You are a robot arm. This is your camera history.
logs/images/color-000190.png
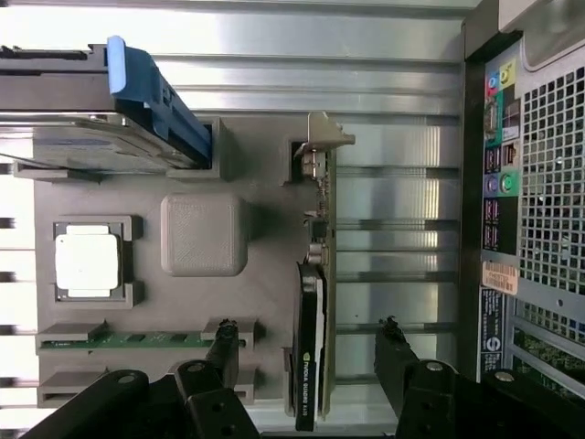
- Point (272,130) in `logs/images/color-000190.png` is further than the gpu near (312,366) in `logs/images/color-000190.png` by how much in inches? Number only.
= 2.8
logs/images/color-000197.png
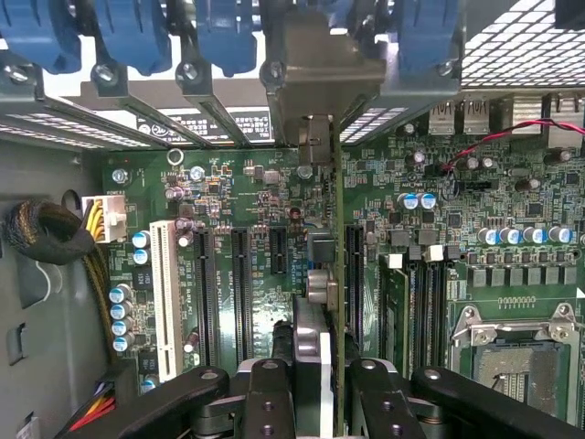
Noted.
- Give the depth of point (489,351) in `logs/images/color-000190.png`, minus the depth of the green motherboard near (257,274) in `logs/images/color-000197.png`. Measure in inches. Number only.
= 2.4
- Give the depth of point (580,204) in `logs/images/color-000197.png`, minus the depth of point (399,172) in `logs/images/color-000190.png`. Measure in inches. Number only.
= -2.7
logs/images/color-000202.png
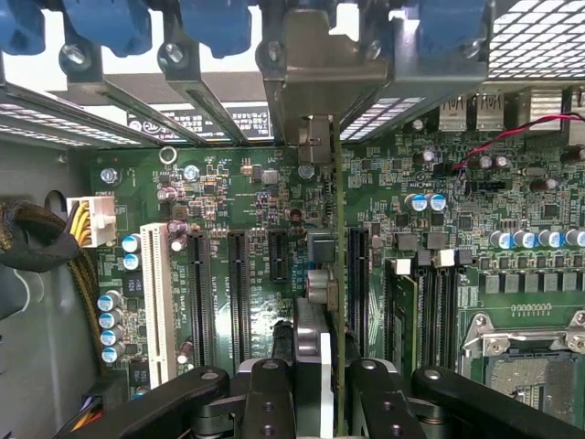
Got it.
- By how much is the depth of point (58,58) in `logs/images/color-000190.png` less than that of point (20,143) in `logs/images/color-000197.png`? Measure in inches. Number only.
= 1.3
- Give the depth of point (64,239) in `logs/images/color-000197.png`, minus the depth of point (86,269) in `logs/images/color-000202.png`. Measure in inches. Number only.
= -1.1
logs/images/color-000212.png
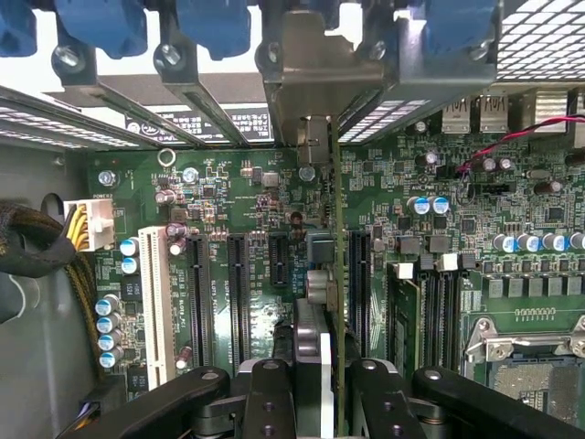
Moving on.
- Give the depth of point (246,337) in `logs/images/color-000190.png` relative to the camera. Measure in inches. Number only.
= 9.5
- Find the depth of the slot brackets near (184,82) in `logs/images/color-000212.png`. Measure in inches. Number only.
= 2.9
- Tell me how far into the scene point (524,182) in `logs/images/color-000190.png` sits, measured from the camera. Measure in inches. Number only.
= 8.4
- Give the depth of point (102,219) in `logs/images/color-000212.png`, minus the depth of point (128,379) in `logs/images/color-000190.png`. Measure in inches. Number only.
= 3.0
